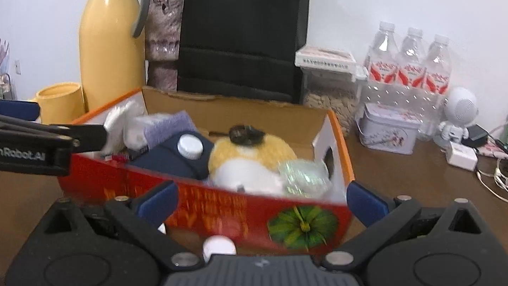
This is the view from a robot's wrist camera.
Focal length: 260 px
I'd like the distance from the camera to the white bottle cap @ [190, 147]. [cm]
30.2
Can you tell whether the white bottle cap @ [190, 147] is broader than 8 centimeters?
No.
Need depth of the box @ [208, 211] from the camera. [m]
0.214
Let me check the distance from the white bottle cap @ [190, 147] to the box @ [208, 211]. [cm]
10.6
